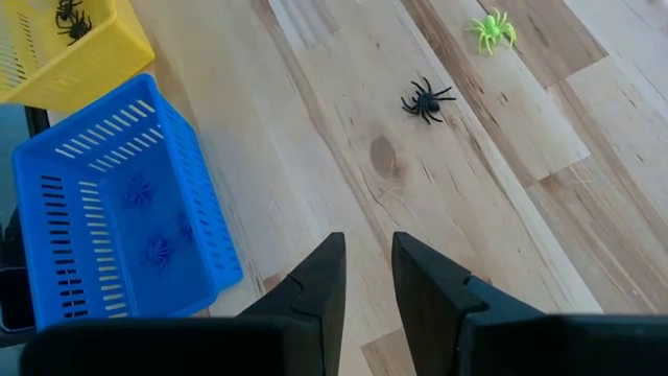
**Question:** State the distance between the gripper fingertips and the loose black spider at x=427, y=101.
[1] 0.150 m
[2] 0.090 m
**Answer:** 1

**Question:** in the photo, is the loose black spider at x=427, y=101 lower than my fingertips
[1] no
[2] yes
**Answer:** 1

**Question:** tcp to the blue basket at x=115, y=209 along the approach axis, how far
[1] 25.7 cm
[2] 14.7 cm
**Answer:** 2

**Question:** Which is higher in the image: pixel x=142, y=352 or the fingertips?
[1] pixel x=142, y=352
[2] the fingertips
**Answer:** 2

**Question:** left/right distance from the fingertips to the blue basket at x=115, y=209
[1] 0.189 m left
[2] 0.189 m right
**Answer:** 1

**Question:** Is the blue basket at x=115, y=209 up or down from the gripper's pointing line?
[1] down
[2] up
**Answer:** 1

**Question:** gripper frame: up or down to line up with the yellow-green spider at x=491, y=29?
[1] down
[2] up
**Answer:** 2

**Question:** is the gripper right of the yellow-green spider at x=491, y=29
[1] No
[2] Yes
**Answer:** 1

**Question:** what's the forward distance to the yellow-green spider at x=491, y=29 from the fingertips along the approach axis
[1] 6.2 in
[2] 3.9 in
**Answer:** 1

